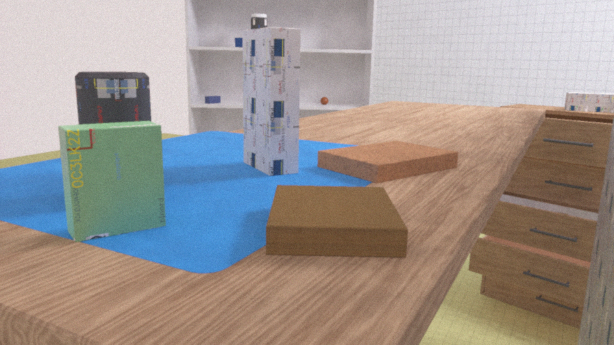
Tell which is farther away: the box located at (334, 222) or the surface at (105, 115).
the surface at (105, 115)
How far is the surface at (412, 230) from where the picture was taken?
409 millimetres
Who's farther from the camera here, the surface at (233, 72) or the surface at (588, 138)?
the surface at (233, 72)
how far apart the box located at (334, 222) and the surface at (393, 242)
44 millimetres
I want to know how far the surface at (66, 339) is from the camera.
248 millimetres
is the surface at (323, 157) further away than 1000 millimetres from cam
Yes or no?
no
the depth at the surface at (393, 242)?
347 millimetres
